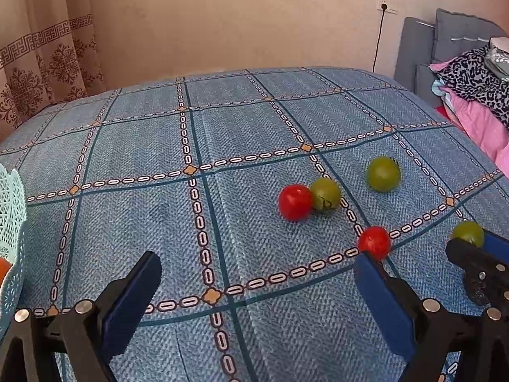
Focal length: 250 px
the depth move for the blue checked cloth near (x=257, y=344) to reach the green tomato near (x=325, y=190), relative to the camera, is farther
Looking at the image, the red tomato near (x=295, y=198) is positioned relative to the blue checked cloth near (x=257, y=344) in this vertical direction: up.
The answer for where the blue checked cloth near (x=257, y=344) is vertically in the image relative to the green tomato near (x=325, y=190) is down.
